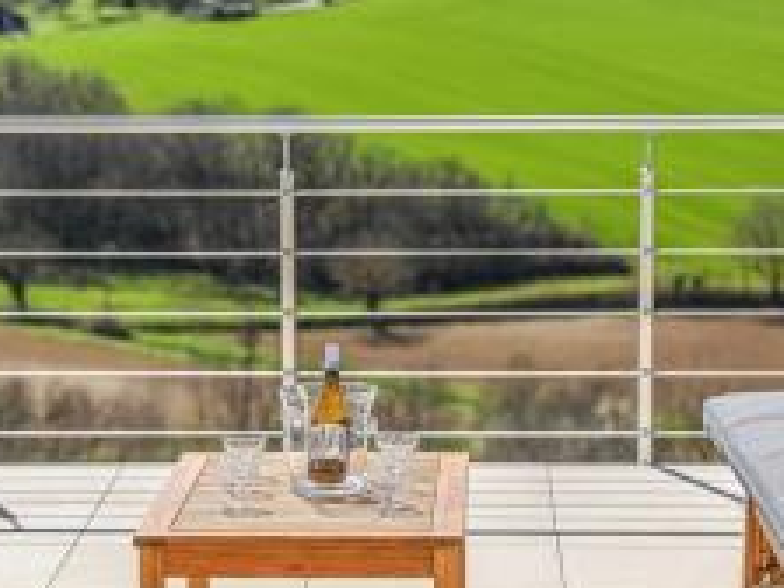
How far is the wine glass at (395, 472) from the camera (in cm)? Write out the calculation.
Endpoints: (397, 430), (394, 514)
Actual span ≈ 14.6 cm
Apparent span = √((397 - 394)² + (514 - 430)²) = 84 px
Focal length ≈ 2280 px
Depth = focal length × actual span / apparent span = 2280 × 14.6 / 84 = 396.3 cm
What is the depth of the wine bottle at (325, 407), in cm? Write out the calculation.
Endpoints: (333, 342), (325, 488)
Actual span ≈ 25.5 cm
Apparent span = √((333 - 325)² + (488 - 342)²) = 146 px
Depth = focal length × actual span / apparent span = 2280 × 25.5 / 146 = 398.2 cm
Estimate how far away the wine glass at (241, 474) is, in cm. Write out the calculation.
Endpoints: (243, 433), (243, 514)
Actual span ≈ 14.0 cm
Apparent span = 514 - 433 = 81 px
Depth = focal length × actual span / apparent span = 2280 × 14.0 / 81 = 394.1 cm
